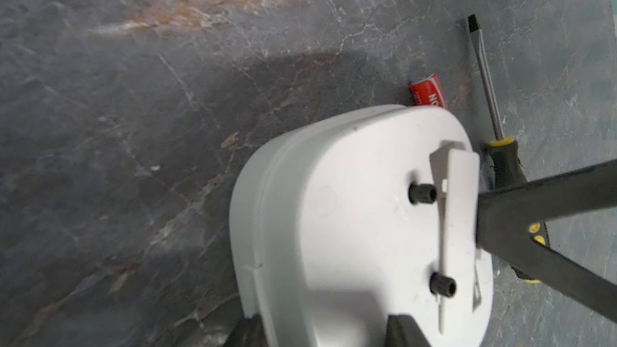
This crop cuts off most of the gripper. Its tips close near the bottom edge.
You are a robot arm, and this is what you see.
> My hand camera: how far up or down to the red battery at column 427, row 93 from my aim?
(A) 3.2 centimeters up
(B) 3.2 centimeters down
A
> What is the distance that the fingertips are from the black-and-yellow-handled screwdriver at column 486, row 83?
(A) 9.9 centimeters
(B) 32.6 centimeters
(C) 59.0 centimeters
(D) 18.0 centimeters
D
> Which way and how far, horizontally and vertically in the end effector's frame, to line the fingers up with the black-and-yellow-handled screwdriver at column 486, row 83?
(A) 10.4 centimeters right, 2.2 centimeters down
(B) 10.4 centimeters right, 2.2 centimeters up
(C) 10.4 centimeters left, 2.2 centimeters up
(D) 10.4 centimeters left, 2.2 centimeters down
B
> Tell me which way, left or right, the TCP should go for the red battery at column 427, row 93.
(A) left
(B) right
B
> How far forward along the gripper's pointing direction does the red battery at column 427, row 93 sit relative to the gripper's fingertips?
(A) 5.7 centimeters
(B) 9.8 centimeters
B
